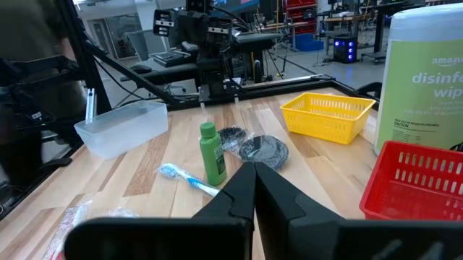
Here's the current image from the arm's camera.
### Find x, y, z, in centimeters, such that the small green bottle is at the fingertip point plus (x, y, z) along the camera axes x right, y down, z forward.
(-4.2, -0.1, 23.5)

